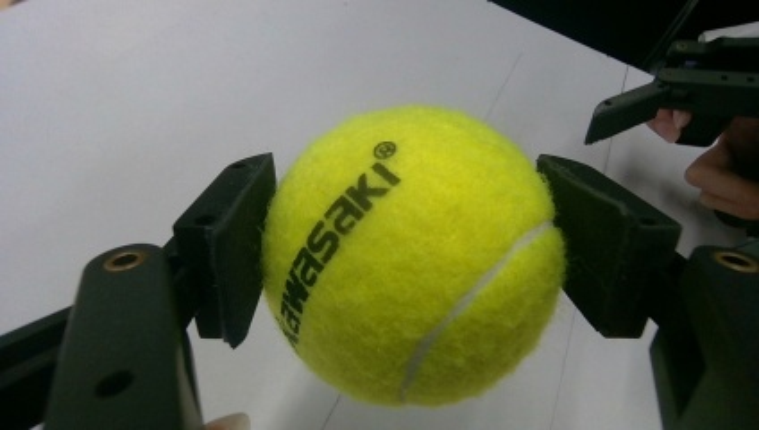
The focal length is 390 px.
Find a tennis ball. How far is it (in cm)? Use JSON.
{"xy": [414, 246], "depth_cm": 7.0}
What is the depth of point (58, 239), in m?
0.176
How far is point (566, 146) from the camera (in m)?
0.290
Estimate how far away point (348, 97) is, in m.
0.269
